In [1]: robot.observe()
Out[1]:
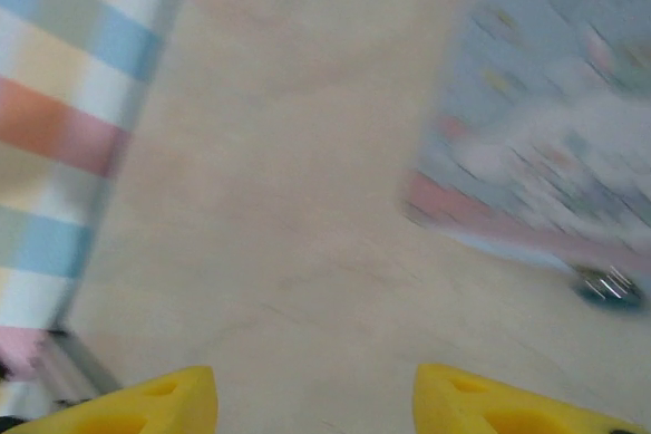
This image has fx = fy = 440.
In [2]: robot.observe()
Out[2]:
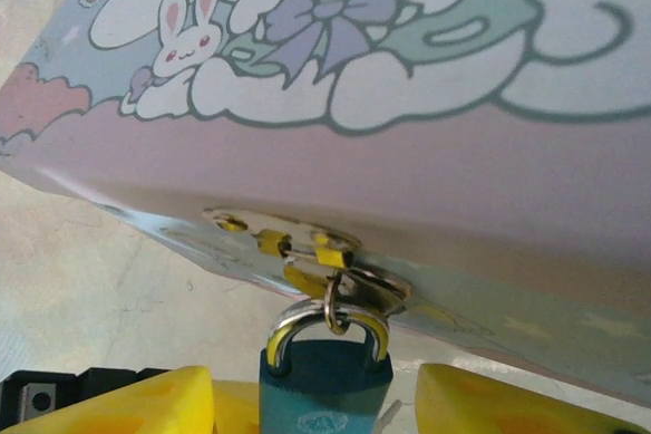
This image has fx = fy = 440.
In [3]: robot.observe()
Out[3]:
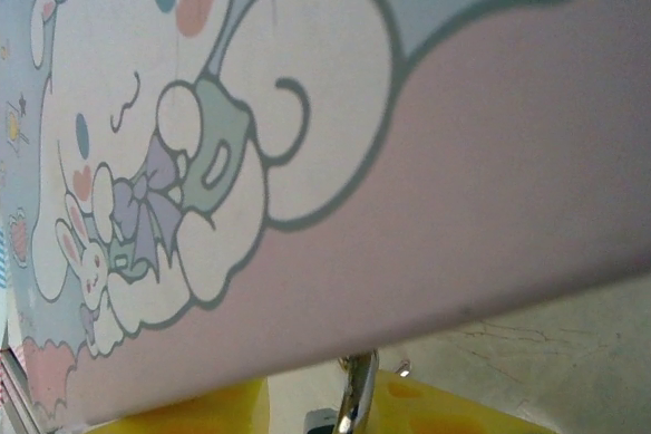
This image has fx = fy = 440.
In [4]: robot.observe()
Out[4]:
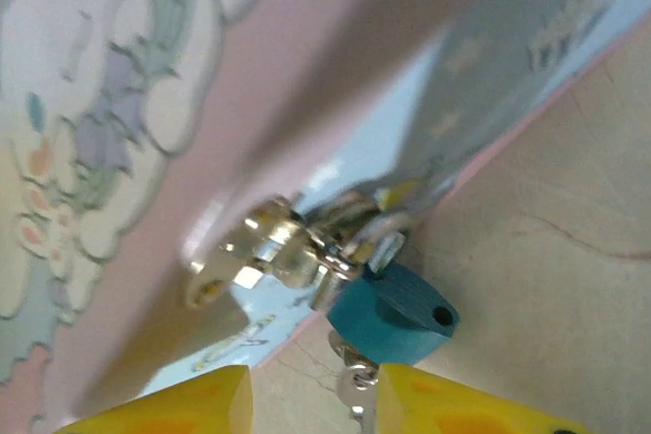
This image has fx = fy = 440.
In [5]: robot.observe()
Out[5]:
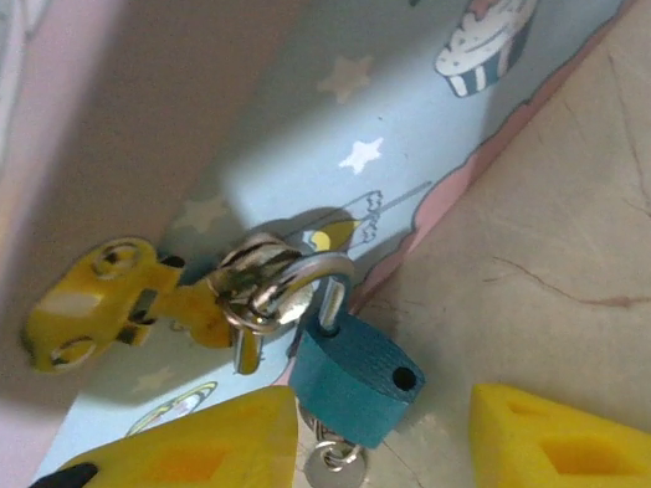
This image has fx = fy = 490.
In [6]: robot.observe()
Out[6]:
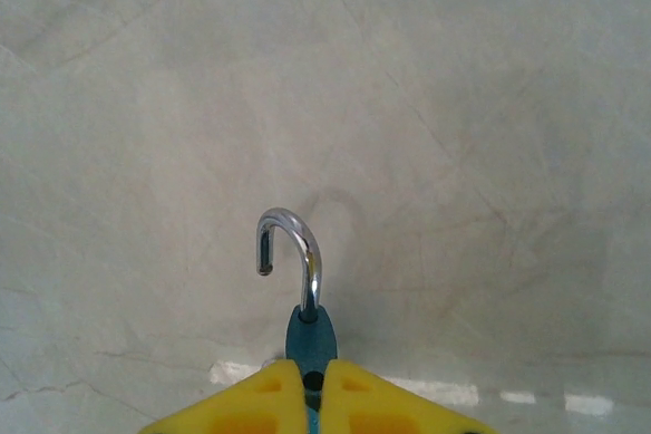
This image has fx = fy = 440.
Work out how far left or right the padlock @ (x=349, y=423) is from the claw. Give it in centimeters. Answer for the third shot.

right 0.7cm

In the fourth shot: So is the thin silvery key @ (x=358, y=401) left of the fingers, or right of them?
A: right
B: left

A

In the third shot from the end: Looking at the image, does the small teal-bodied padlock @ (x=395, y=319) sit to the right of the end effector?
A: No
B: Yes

B

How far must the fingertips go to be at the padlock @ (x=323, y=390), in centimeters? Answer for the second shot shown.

1.3cm

